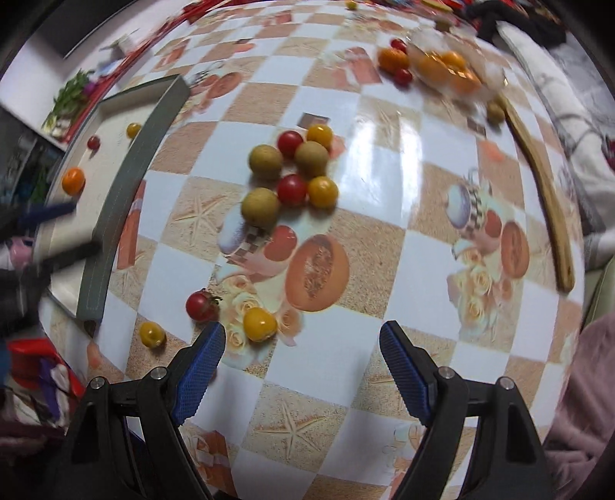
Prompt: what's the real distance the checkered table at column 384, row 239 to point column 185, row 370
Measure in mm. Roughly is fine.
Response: 143

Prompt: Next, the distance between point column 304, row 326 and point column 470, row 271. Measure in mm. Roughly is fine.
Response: 130

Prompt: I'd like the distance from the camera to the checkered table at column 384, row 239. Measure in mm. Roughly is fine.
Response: 158

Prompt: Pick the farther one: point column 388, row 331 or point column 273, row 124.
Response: point column 273, row 124

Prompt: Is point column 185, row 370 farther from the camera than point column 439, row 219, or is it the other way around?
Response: point column 439, row 219

